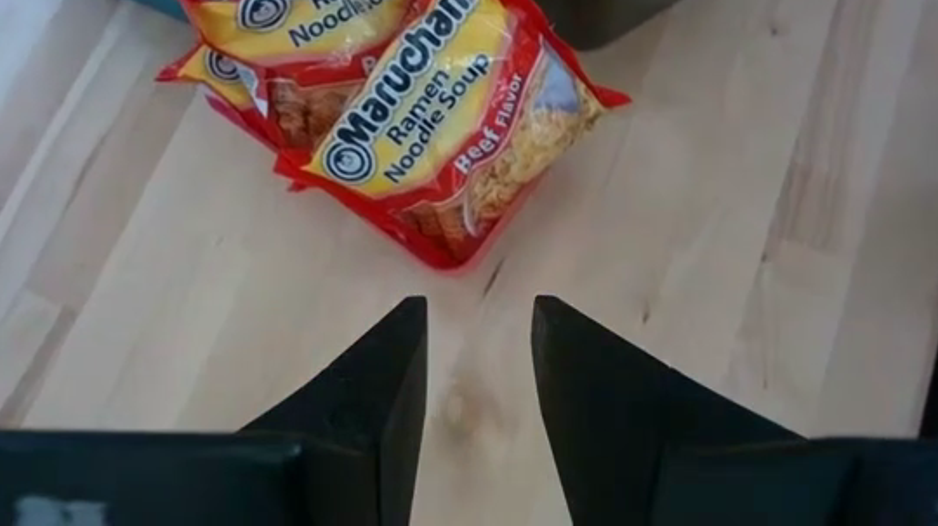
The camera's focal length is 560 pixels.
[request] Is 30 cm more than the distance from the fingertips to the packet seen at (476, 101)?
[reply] yes
